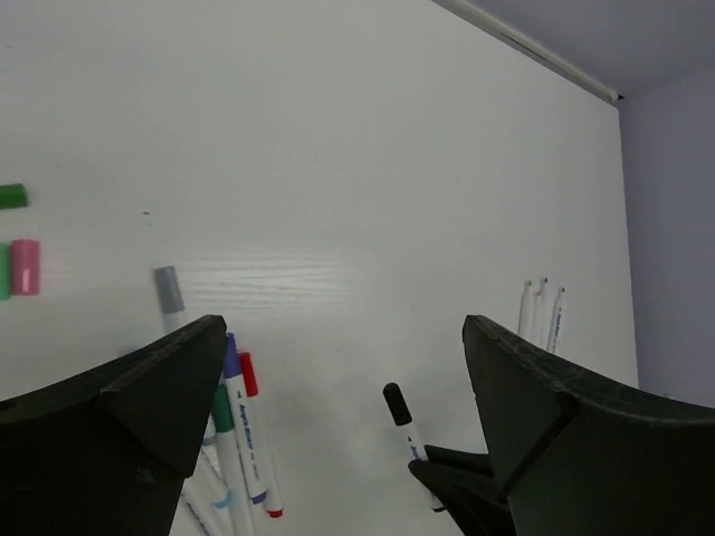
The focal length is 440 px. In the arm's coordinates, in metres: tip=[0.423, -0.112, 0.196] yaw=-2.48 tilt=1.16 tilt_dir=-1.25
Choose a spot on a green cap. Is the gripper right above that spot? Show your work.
Green cap: pixel (13, 194)
Going straight down, the gripper lands at: (188, 331)
Offset right in the picture ≈ -0.099 m
Offset up in the picture ≈ 0.071 m
Picture right, in the arm's axes = (cos(yaw), sin(yaw)) = (cos(-2.48), sin(-2.48)) = (-0.789, -0.614)
Picture up, in the arm's axes = (-sin(yaw), cos(yaw)) = (0.614, -0.789)
Move = offset right · picture right + offset up · picture up = -0.099 · (-0.789, -0.614) + 0.071 · (0.614, -0.789) = (0.122, 0.005) m
Goal = tip + move = (0.423, -0.112) + (0.122, 0.005) = (0.545, -0.107) m
Length of the move = √(0.122² + 0.005²) = 0.122 m
Lined up (within 0.02 m)? 0.122 ≥ 0.02, so no
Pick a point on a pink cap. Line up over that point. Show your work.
Pink cap: pixel (24, 250)
Going straight down, the gripper lands at: (188, 331)
Offset right in the picture ≈ -0.092 m
Offset up in the picture ≈ 0.043 m
Picture right, in the arm's axes = (cos(yaw), sin(yaw)) = (cos(-2.48), sin(-2.48)) = (-0.789, -0.614)
Picture up, in the arm's axes = (-sin(yaw), cos(yaw)) = (0.614, -0.789)
Move = offset right · picture right + offset up · picture up = -0.092 · (-0.789, -0.614) + 0.043 · (0.614, -0.789) = (0.099, 0.023) m
Goal = tip + move = (0.423, -0.112) + (0.099, 0.023) = (0.522, -0.089) m
Length of the move = √(0.099² + 0.023²) = 0.102 m
Lined up before moving (within 0.02 m)? 0.102 ≥ 0.02, so no
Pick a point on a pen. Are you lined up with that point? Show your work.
Pen: pixel (393, 395)
Going straight down, the gripper lands at: (188, 331)
Offset right in the picture ≈ 0.120 m
Offset up in the picture ≈ -0.044 m
Picture right, in the arm's axes = (cos(yaw), sin(yaw)) = (cos(-2.48), sin(-2.48)) = (-0.789, -0.614)
Picture up, in the arm's axes = (-sin(yaw), cos(yaw)) = (0.614, -0.789)
Move = offset right · picture right + offset up · picture up = 0.120 · (-0.789, -0.614) + (-0.044) · (0.614, -0.789) = (-0.122, -0.039) m
Goal = tip + move = (0.423, -0.112) + (-0.122, -0.039) = (0.301, -0.151) m
Length of the move = √((-0.122)² + (-0.039)²) = 0.128 m
Lined up (within 0.02 m)? 0.128 ≥ 0.02, so no
